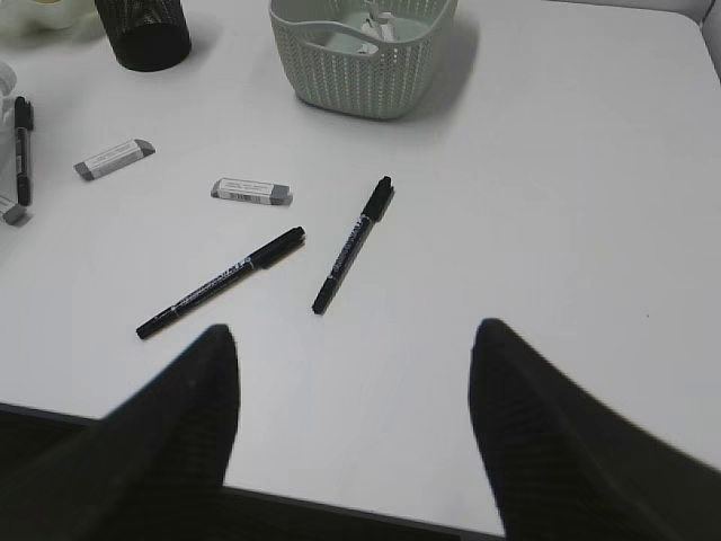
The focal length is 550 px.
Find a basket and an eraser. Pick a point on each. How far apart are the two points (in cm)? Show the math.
Basket: at (379, 85), depth ≈ 47.3 cm
Eraser: at (124, 154), depth ≈ 47.4 cm
Offset in the image plane ≈ 22.5 cm
Depth offset = 47.4 - 47.3 = 0.1 cm
Distance = √(offset in the image plane² + depth offset²) = √(22.5² + 0.1²) = 22.5 cm
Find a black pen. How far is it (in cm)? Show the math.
Position in the image: (274, 250)
Edge pixels: (139, 336), (303, 233)
Span in the image = √((303 - 139)² + (336 - 233)²) = 194 px
Real span ≈ 13.6 cm
Depth = focal length · real span / span in the image = 550 · 13.6 / 194 = 38.6 cm
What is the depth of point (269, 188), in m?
0.450
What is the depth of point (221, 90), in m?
0.544
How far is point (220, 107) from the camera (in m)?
0.528
